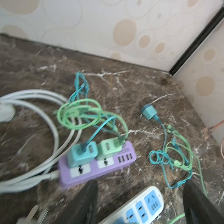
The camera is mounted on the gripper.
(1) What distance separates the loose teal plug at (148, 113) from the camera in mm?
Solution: about 432 millimetres
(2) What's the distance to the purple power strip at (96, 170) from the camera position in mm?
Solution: about 264 millimetres
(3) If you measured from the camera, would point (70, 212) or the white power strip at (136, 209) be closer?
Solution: point (70, 212)
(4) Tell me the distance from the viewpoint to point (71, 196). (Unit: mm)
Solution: about 256 millimetres
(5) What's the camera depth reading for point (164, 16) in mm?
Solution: about 522 millimetres
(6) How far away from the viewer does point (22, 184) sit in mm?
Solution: about 236 millimetres
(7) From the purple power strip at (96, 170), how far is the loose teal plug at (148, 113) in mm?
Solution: about 249 millimetres
